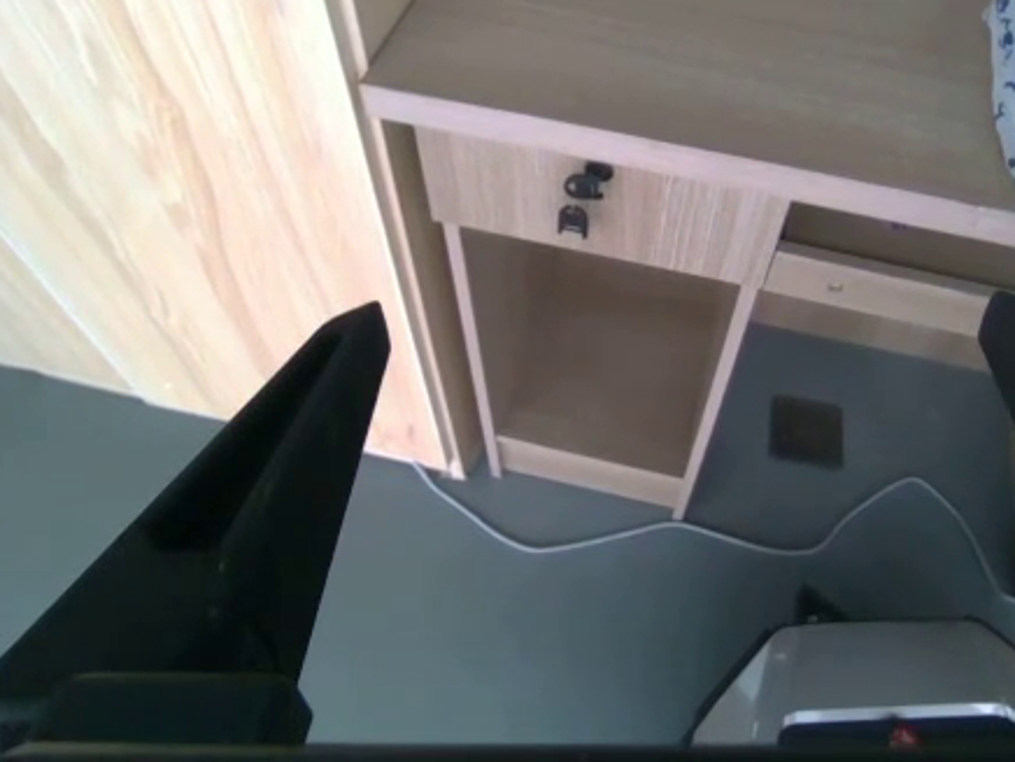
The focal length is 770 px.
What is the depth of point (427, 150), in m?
0.58
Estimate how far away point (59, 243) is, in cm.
76.3
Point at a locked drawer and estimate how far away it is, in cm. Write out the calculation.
Pixel: (622, 213)
Edges: (423, 172), (774, 244)
Size in the image = √((774 − 423)² + (244 − 172)²) = 358 px
Actual size ≈ 27.8 cm
Depth = focal length × actual size ÷ size in the image = 770 × 27.8 ÷ 358 = 59.8 cm
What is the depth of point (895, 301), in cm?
61.1
